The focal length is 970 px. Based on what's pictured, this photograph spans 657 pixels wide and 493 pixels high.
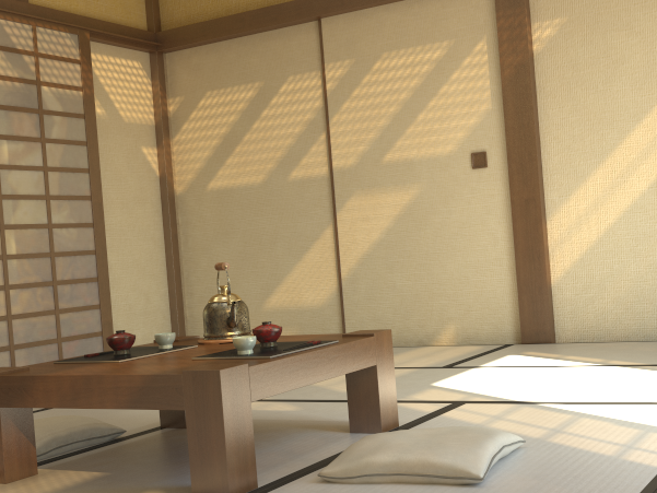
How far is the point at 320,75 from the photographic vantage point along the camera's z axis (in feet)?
21.7

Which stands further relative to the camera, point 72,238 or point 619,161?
point 72,238

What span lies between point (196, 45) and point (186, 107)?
46 centimetres

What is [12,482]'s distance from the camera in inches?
121

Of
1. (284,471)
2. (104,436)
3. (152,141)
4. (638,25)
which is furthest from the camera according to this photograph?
(152,141)

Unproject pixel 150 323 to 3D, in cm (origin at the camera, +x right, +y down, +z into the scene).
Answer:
(-128, 55, 704)

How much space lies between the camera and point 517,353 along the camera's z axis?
210 inches

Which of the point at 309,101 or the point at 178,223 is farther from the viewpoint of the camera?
the point at 178,223

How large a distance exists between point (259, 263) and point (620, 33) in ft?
9.54

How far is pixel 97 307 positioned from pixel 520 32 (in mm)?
3234

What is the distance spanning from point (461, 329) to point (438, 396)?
2.07m

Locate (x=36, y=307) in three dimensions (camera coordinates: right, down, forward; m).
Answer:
(-1.79, 0.38, 6.03)

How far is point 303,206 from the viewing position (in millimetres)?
6719

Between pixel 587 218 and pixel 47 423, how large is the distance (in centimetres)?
335

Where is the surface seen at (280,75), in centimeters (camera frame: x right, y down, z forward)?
(-33, -119, 678)

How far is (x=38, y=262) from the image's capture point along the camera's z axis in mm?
6072

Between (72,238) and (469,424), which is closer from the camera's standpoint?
(469,424)

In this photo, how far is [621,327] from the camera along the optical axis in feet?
18.3

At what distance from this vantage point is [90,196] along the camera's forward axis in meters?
6.48

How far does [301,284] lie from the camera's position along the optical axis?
22.1 feet

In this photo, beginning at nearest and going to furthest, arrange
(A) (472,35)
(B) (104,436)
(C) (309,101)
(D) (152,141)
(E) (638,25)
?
(B) (104,436) → (E) (638,25) → (A) (472,35) → (C) (309,101) → (D) (152,141)

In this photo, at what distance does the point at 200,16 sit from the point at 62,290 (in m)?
2.26

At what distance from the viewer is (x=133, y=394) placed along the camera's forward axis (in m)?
2.76
